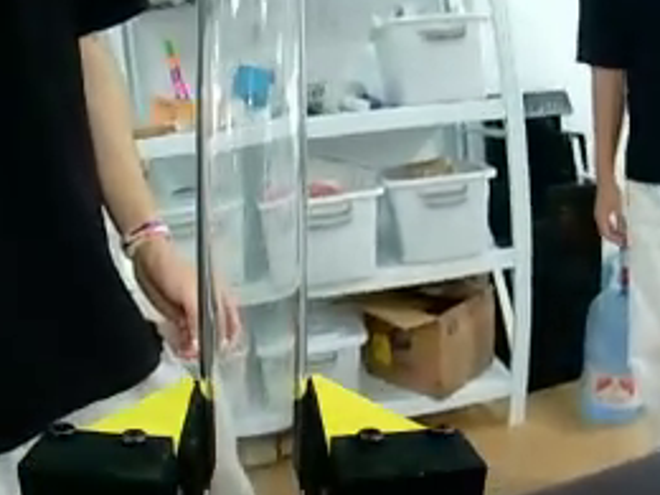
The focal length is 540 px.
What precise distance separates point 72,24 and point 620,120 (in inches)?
42.08

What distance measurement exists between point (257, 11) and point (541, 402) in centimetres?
184.3

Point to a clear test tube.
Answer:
(252,184)

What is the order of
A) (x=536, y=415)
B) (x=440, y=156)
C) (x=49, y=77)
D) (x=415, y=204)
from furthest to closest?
(x=440, y=156) > (x=536, y=415) > (x=415, y=204) > (x=49, y=77)

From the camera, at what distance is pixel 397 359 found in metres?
1.597

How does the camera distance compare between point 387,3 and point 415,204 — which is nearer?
point 415,204

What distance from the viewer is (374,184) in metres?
1.332

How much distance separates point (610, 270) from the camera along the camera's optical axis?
165.6cm

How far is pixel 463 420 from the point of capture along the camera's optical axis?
167.2 centimetres

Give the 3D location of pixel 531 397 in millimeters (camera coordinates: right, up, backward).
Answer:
(704, -528, -1727)

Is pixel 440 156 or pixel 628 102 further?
pixel 440 156

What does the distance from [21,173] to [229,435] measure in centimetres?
38.2

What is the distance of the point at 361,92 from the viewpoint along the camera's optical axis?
1453 millimetres

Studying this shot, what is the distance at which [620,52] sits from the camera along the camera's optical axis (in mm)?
942

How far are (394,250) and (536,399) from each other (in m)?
0.789

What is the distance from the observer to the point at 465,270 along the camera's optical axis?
143.8cm

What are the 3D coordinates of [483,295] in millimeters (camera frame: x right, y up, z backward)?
(464, -151, -1578)

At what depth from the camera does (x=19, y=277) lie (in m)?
0.387
